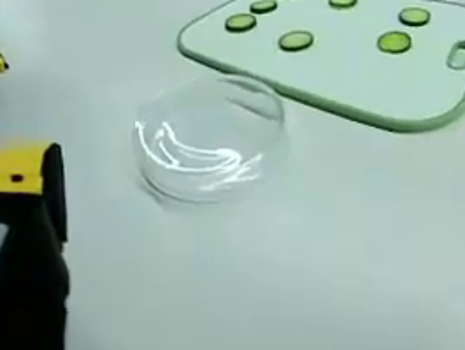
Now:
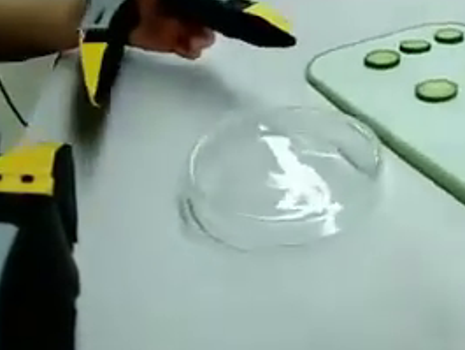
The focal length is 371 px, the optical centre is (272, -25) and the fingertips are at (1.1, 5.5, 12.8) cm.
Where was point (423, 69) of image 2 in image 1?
[278, 25]
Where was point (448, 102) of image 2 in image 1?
[308, 49]
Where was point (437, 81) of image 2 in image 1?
[294, 33]
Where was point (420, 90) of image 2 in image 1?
[282, 43]
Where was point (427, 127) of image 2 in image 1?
[298, 71]
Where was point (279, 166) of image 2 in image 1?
[204, 129]
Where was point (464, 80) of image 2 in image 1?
[315, 28]
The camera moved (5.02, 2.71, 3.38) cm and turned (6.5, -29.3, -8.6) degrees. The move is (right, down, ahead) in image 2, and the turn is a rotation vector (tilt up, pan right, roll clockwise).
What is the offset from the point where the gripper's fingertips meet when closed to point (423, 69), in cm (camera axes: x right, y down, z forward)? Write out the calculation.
Match in image 1: (278, 25)
Lens distortion: too large to triangulate
Estimated depth ~ 29.0 cm
Right of the camera ~ 12.9 cm
Down from the camera ~ 8.0 cm
From the fingertips = (right, down, depth) - fingertips = (12.9, 8.0, 29.0) - (1.1, 5.5, 12.8) = (11.8, 2.5, 16.2) cm
If I closed now, would that point be between the fingertips? no
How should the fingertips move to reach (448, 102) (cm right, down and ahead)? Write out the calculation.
Match in image 1: (308, 49)
Lens distortion: too large to triangulate
Estimated depth ~ 23.1 cm
Right of the camera ~ 12.5 cm
Down from the camera ~ 9.0 cm
From the fingertips = (right, down, depth) - fingertips = (12.5, 9.0, 23.1) - (1.1, 5.5, 12.8) = (11.4, 3.5, 10.3) cm
If I closed now, would that point be between the fingertips? no
